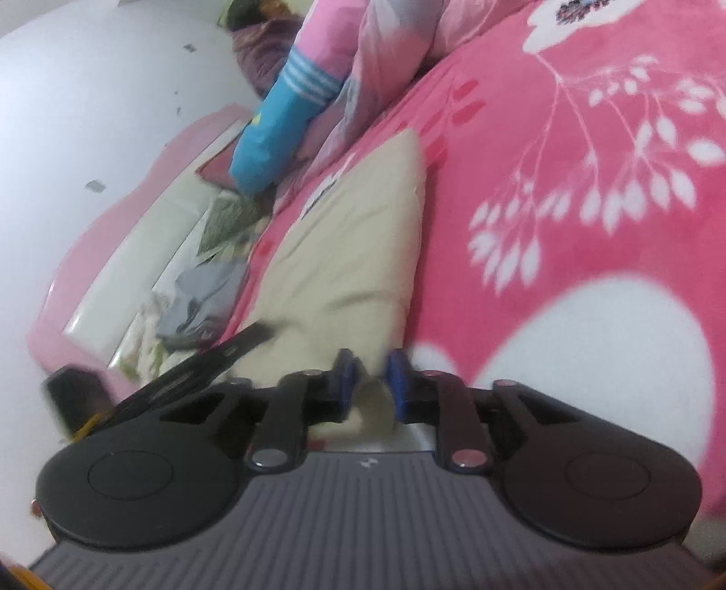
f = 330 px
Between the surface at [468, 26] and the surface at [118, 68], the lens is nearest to the surface at [468, 26].
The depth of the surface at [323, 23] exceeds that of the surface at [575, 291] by 48.9 cm.
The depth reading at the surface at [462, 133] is 30.5 cm.
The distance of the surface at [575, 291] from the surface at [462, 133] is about 24.2 cm.
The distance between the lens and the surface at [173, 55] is 150.2 cm.
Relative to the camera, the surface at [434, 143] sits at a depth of 35.2 cm.
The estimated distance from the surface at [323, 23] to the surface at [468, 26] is 32.7 cm.
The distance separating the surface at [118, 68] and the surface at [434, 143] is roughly 197.9 cm.
